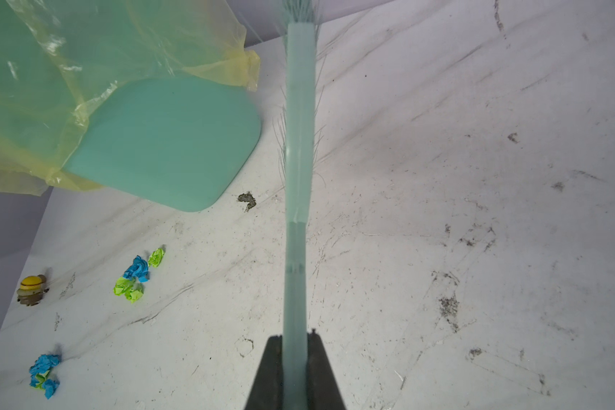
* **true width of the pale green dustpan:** 17.8 cm.
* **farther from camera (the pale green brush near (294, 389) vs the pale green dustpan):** The pale green dustpan.
